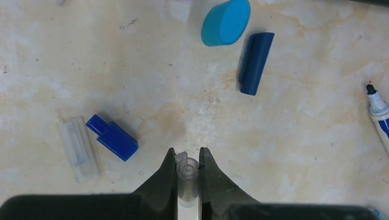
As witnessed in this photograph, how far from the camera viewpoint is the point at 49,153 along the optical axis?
15.2 cm

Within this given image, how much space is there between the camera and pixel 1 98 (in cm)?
13.9

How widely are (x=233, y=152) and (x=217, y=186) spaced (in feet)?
0.328

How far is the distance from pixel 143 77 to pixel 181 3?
5.1 centimetres

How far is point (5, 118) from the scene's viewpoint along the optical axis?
0.141 meters

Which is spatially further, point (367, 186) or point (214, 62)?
point (367, 186)

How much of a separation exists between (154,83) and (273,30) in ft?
0.288

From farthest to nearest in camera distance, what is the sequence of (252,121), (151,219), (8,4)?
(252,121) → (8,4) → (151,219)

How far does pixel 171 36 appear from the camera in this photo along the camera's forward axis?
0.506 feet

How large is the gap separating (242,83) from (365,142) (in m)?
0.134

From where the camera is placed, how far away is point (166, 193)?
0.258ft

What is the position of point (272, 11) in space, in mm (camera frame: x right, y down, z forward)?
(51, -65, 166)

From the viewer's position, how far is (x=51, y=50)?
140mm

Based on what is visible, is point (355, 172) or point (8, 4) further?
point (355, 172)

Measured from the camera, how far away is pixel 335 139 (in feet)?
0.673

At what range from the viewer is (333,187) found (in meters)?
0.217

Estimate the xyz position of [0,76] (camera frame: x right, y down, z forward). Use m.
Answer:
(-0.109, -0.019, 0.136)
